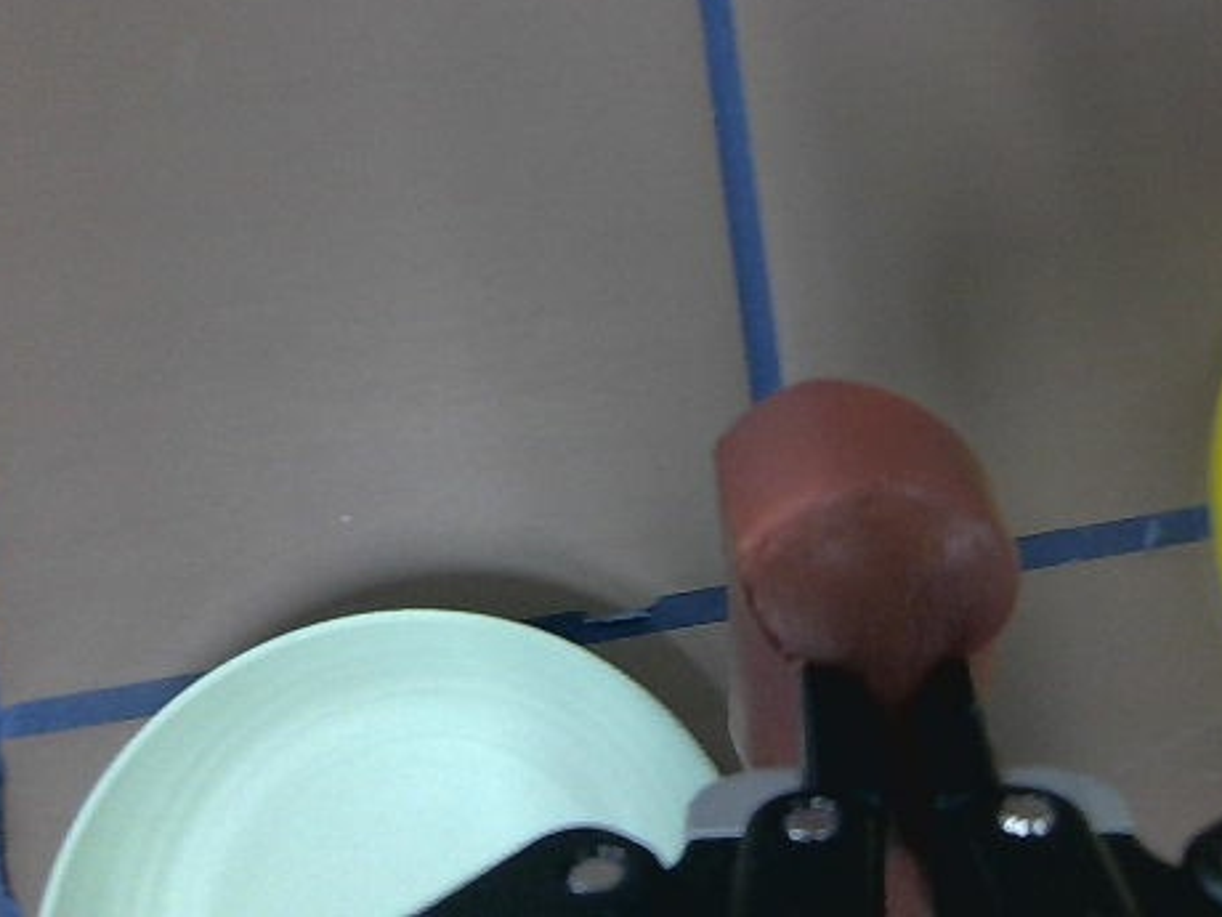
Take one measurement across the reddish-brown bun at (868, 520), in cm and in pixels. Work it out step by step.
True size ≈ 4.0 cm
Edges: (861, 383), (877, 691)
Size in pixels = sqrt((877 - 861)^2 + (691 - 383)^2) = 308 px
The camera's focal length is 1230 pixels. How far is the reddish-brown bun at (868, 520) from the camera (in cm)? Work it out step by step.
Depth = focal length * true size / size in pixels = 1230 * 4.0 / 308 = 16.0 cm
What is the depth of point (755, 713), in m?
0.159
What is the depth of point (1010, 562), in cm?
15.3
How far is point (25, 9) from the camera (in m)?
0.370
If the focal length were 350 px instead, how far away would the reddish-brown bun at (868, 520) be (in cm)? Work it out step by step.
Depth = focal length * true size / size in pixels = 350 * 4.0 / 308 = 4.5 cm
